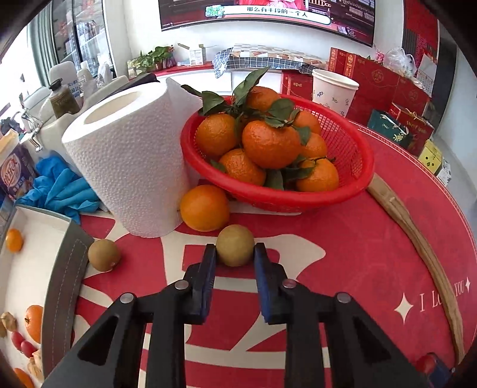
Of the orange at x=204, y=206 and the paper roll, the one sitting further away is the orange.
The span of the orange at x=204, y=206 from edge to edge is 3.4 centimetres.
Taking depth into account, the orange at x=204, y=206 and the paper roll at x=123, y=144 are 6.5 centimetres apart.
